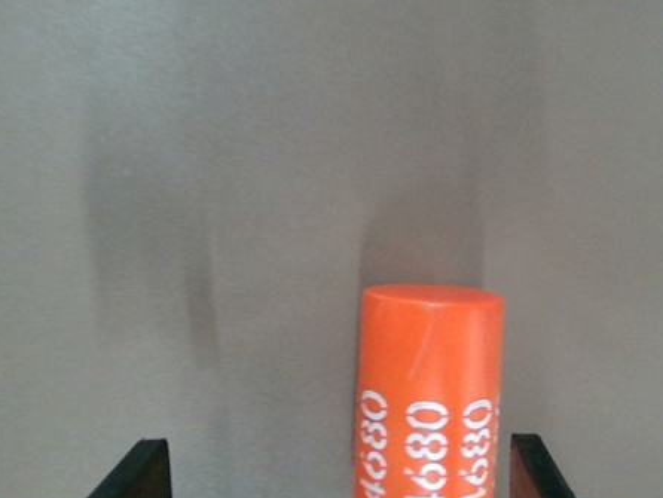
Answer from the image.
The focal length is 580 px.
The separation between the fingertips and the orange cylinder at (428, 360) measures 3.6 centimetres.
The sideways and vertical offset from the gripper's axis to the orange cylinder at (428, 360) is 2.5 centimetres to the right and 2.4 centimetres up.
